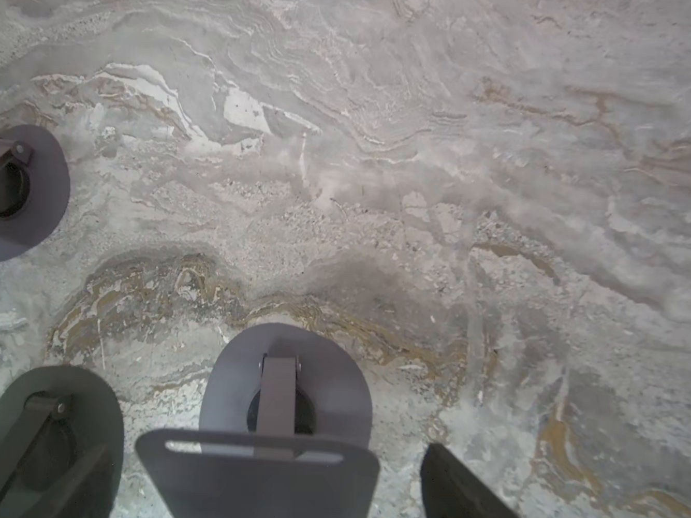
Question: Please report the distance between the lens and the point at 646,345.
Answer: Approx. 18.6 centimeters

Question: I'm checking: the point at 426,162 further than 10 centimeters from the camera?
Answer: Yes

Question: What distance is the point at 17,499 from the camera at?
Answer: Approx. 14.7 centimeters

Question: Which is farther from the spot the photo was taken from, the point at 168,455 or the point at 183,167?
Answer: The point at 183,167

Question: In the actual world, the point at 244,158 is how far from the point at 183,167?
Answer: Approx. 3.7 centimeters

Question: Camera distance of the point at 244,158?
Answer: Approx. 19.5 centimeters

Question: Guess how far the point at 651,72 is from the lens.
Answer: Approx. 21.5 centimeters

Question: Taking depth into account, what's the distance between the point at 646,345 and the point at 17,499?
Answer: Approx. 31.4 centimeters

